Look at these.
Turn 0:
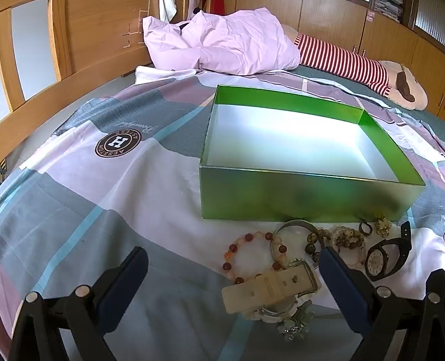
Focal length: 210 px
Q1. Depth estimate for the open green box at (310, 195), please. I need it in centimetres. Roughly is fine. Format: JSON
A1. {"result_cm": 19}

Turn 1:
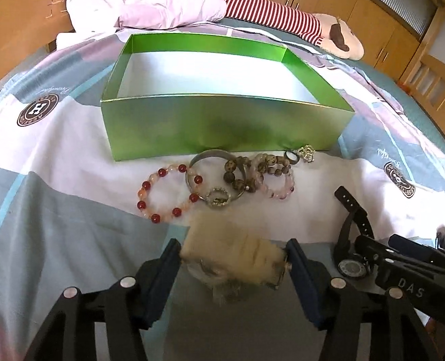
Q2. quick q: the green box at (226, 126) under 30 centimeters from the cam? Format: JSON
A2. {"result": true}

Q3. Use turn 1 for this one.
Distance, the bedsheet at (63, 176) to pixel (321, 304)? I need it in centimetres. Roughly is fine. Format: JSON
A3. {"result_cm": 23}

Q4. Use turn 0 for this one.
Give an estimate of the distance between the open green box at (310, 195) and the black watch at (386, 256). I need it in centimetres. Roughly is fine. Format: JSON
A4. {"result_cm": 11}

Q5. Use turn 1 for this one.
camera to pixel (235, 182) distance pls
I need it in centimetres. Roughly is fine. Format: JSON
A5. {"result_cm": 19}

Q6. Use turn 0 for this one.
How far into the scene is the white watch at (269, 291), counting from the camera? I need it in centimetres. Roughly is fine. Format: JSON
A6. {"result_cm": 12}

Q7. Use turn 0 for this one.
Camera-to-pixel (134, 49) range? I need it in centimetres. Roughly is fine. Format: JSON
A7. {"result_cm": 53}

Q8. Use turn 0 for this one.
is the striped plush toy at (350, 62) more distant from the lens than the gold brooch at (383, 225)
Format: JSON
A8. {"result": true}

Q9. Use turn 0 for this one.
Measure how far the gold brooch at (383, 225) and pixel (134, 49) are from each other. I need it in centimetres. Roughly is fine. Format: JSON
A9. {"result_cm": 75}

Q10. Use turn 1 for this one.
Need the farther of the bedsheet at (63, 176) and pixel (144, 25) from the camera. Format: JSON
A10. {"result": "pixel (144, 25)"}

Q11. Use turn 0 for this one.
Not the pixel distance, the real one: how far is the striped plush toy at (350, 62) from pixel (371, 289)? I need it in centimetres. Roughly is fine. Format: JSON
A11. {"result_cm": 109}

